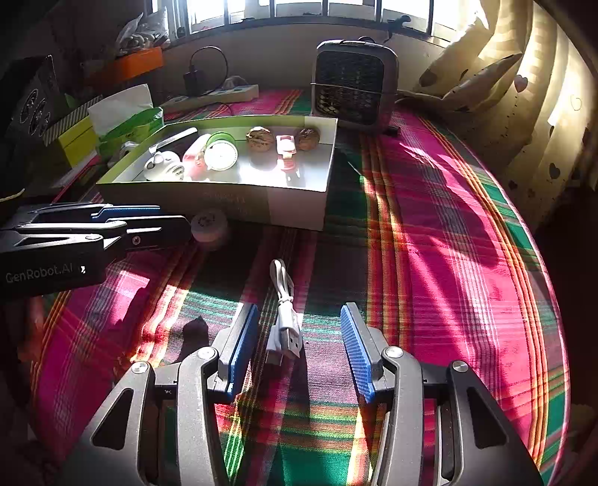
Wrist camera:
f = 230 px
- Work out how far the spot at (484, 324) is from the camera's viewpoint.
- 11 centimeters
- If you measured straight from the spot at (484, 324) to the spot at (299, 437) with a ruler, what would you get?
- 14 centimeters
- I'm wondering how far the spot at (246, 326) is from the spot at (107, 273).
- 15 centimeters
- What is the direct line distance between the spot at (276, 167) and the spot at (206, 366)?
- 20 centimeters
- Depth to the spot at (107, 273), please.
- 15 centimeters
